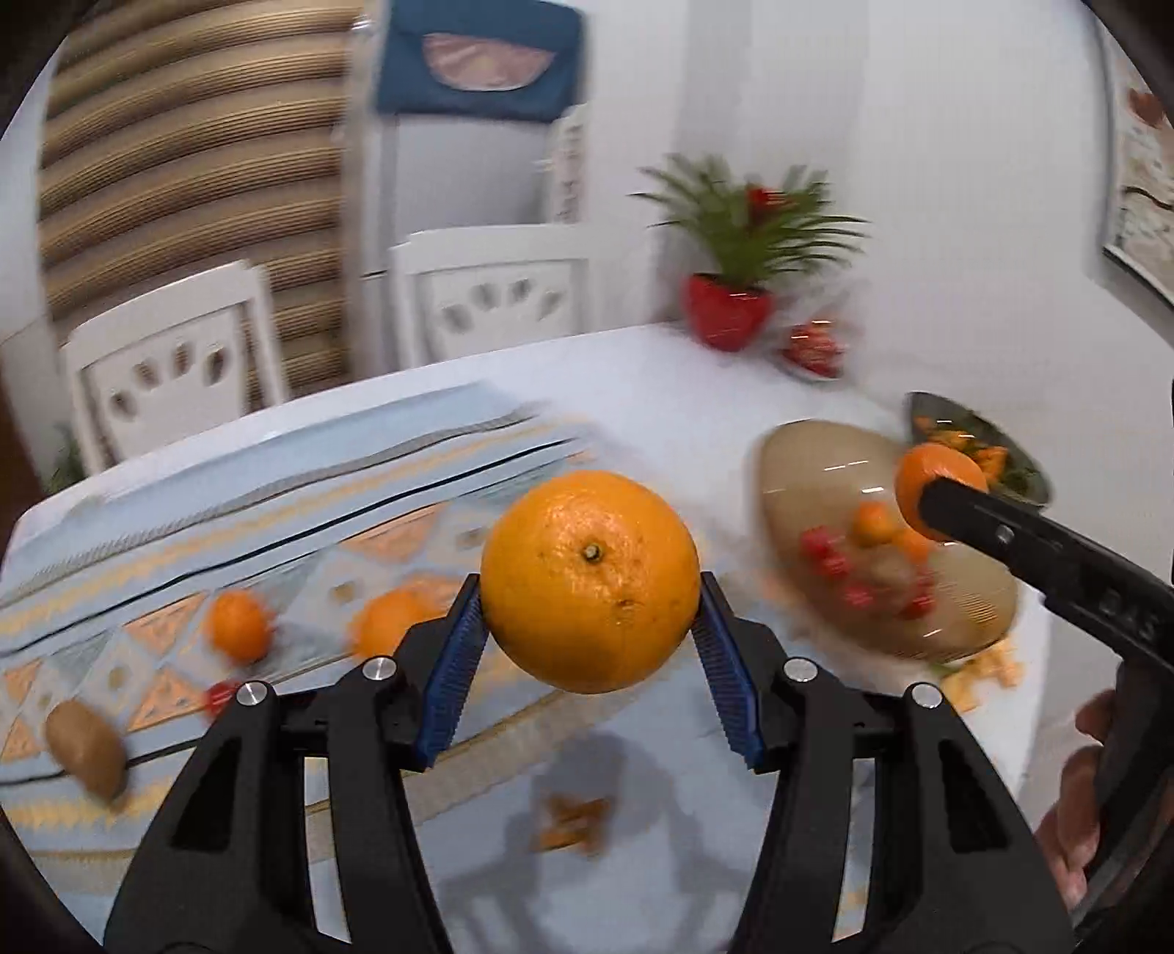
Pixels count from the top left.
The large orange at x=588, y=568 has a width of 5.2 cm.
